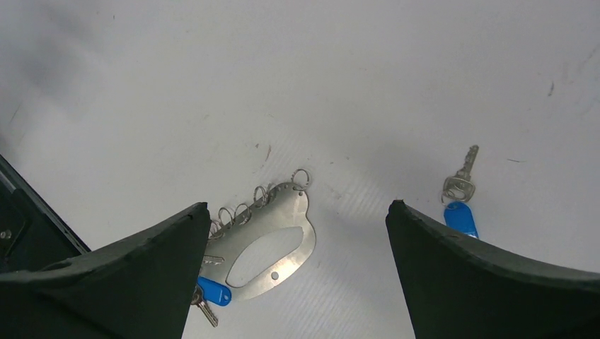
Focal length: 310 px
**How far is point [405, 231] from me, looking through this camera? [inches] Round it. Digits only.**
5

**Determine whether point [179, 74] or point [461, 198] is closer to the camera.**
point [461, 198]

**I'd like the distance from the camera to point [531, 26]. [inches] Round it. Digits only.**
11

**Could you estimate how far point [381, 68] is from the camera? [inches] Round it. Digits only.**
12

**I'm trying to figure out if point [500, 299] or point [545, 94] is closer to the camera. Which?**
point [500, 299]

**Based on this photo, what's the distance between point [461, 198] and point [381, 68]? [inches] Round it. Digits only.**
6

